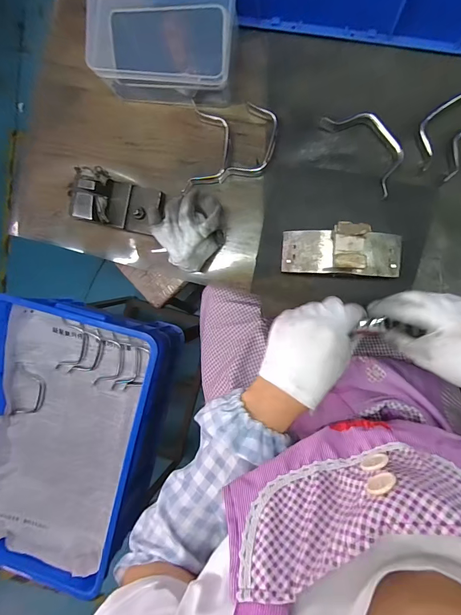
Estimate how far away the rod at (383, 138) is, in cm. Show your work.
Endpoints: (320, 119), (388, 195)
True span ≈ 13.0 cm
Span in the image = √((388 − 320)² + (195 − 119)²) = 102 px
Focal length ≈ 340 px
Distance from the camera = focal length × true span ÷ span in the image = 340 × 13.0 ÷ 102 = 43.3 cm
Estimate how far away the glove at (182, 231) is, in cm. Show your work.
Endpoints: (193, 189), (192, 273)
True span ≈ 11.1 cm
Span in the image = √((193 − 192)² + (273 − 189)²) = 84 px
Distance from the camera = focal length × true span ÷ span in the image = 340 × 11.1 ÷ 84 = 44.9 cm
